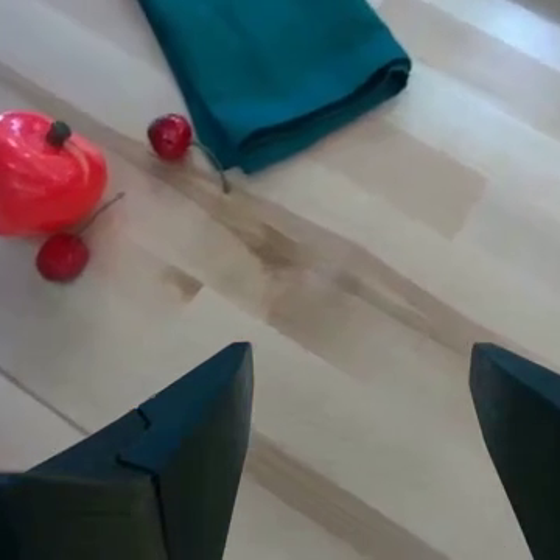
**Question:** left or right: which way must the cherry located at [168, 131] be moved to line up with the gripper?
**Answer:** right

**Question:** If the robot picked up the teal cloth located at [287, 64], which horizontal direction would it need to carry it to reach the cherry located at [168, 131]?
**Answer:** left

